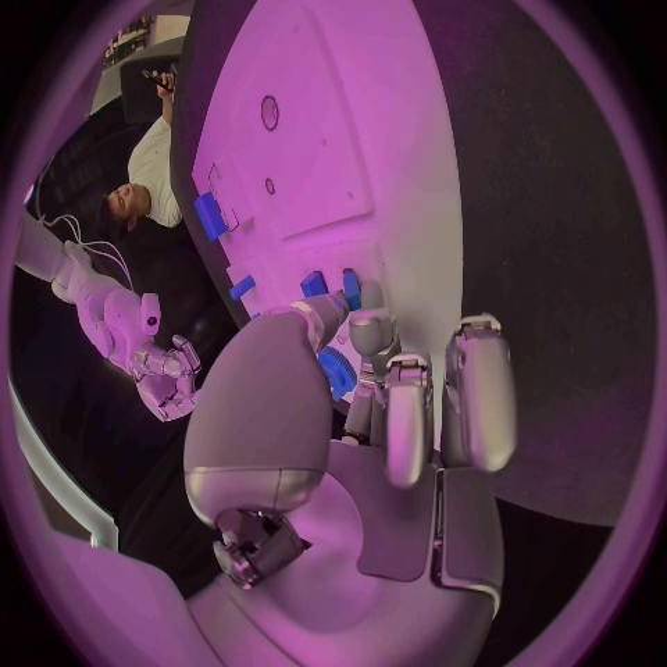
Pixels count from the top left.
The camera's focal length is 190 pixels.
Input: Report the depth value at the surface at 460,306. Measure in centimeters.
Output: Its depth is about 10.7 cm.
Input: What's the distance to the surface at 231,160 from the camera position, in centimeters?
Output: About 16.0 cm from the camera.
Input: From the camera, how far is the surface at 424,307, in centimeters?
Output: It's roughly 12.6 cm from the lens.
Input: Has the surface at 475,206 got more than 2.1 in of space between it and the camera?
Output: Yes.
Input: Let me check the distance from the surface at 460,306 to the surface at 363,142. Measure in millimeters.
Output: About 101 mm.
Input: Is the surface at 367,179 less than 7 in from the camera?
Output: Yes.
